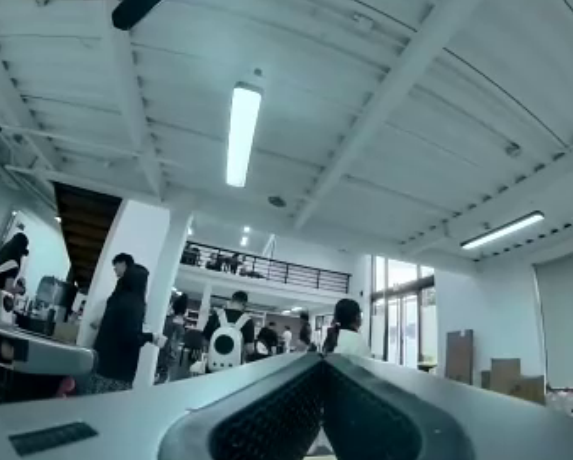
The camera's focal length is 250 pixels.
Q1. I need to know which is nearer the camera, the spot at pixel column 480, row 196 or the spot at pixel column 341, row 31.
A1. The spot at pixel column 341, row 31 is nearer.

Q2. Of the two, the spot at pixel column 536, row 318 and the spot at pixel column 417, row 140, which one is farther back?
A2. The spot at pixel column 536, row 318 lies farther out.

Q3. Along the camera's depth axis, how much farther is the spot at pixel column 351, row 167 than the spot at pixel column 458, row 138?
A3. The spot at pixel column 351, row 167 is farther by 2.2 feet.

Q4. what depth is the spot at pixel column 477, row 294 at
A4. The depth is 13.0 feet.

Q5. distance the spot at pixel column 341, row 31 and the spot at pixel column 351, row 167
A5. They're about 4.4 feet apart.

